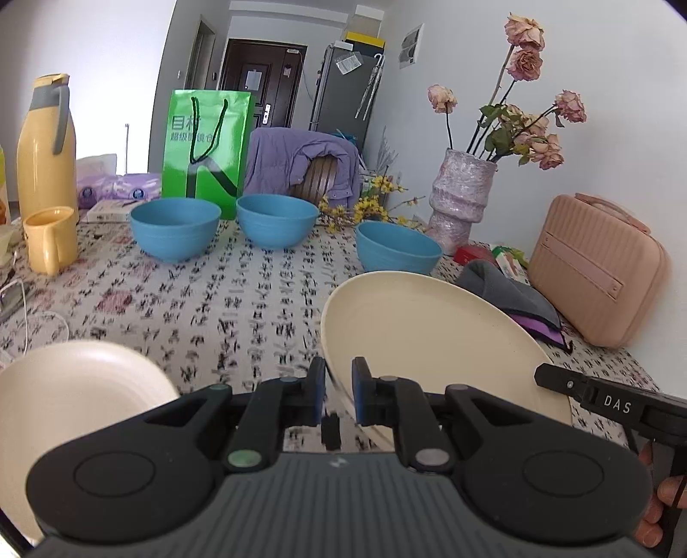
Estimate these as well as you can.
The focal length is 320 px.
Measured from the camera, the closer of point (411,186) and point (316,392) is point (316,392).
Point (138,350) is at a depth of twenty-seven centimetres.
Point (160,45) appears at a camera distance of one hundred seventy-six centimetres.
